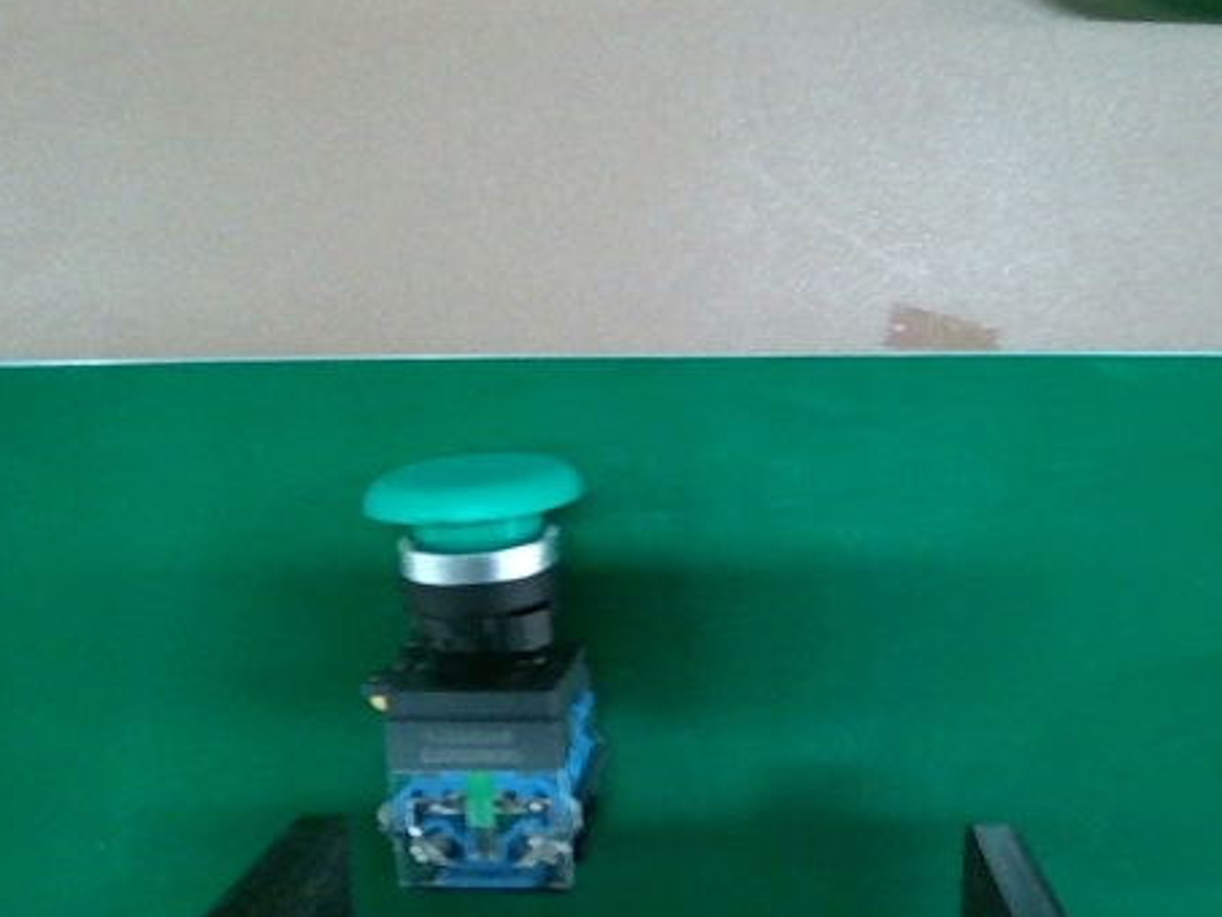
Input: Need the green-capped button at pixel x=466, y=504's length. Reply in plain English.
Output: Along its longest axis, the green-capped button at pixel x=466, y=504 measures 3.9cm.
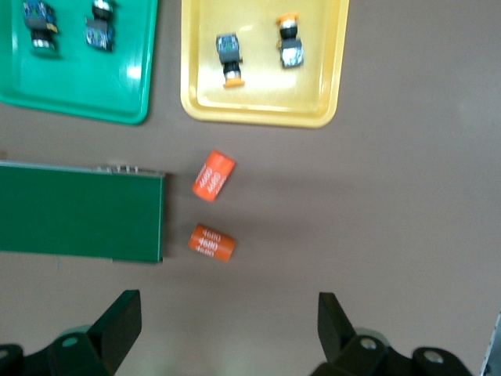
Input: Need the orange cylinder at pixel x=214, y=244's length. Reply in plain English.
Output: Along its longest axis, the orange cylinder at pixel x=214, y=244 measures 7.9cm.
